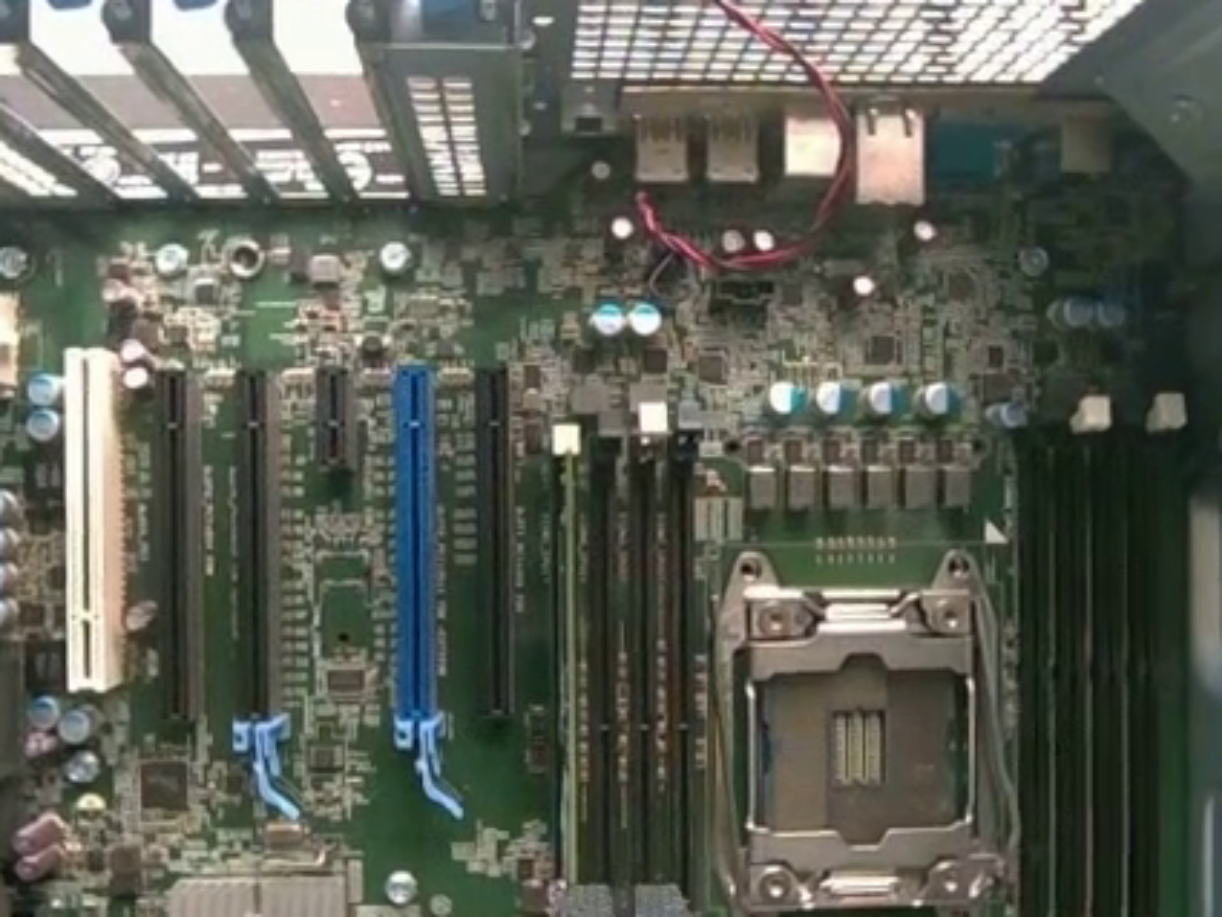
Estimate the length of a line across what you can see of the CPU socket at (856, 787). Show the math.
Real size ≈ 8.5 cm
Edges: (851, 590), (860, 909)
Size in the image = sqrt((860 - 851)^2 + (909 - 590)^2) = 319 px
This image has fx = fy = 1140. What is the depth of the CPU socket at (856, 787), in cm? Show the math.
Depth = focal length * real size / size in the image = 1140 * 8.5 / 319 = 30.4 cm
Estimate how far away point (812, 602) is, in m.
0.301
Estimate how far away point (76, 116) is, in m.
0.232
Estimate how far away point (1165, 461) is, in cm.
30.7
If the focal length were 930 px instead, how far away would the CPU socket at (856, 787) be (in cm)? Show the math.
Depth = focal length * real size / size in the image = 930 * 8.5 / 319 = 24.8 cm
